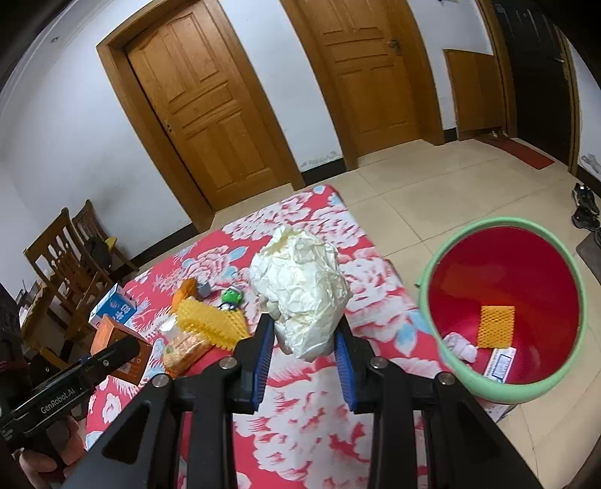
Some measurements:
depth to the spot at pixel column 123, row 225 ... 168 centimetres
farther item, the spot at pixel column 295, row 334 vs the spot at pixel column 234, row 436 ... the spot at pixel column 234, row 436
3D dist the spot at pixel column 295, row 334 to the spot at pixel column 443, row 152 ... 202 centimetres
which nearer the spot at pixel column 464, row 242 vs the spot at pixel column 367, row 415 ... the spot at pixel column 367, row 415
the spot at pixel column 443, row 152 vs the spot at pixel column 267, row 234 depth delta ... 109 centimetres
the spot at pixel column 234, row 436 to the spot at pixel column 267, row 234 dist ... 30 centimetres
